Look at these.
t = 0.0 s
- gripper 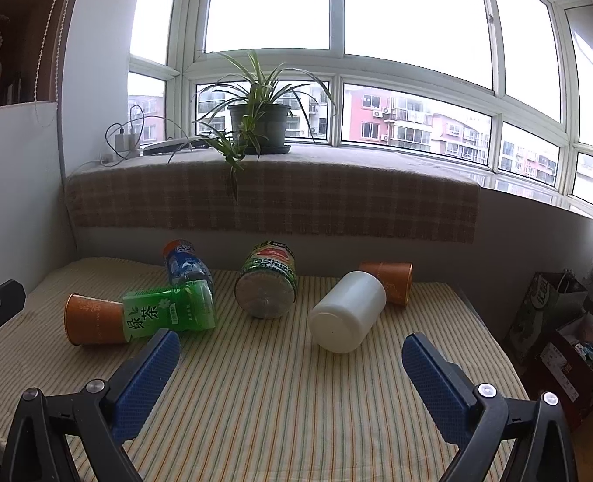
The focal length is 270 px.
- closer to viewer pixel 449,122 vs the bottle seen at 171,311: The bottle seen at 171,311.
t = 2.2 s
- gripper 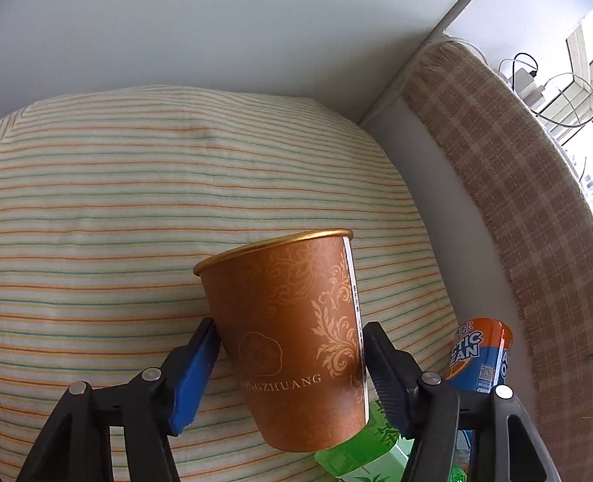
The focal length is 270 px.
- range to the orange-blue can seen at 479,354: 6 inches.
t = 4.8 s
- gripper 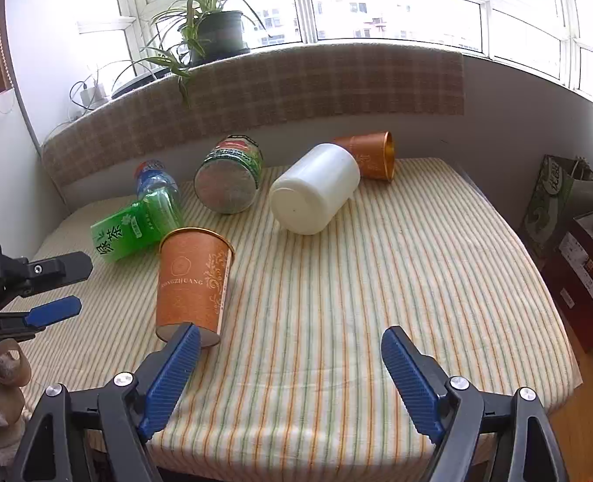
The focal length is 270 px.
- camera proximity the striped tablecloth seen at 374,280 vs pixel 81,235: The striped tablecloth seen at 374,280.
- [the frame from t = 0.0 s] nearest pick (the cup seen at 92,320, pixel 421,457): Pixel 421,457.
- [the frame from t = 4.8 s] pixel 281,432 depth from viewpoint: 6 inches.
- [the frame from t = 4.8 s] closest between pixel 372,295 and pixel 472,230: Pixel 372,295.
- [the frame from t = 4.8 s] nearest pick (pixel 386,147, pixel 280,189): Pixel 280,189.
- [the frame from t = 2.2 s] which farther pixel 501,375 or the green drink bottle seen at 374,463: Pixel 501,375.
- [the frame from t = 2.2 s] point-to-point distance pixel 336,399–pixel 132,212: 6 inches.
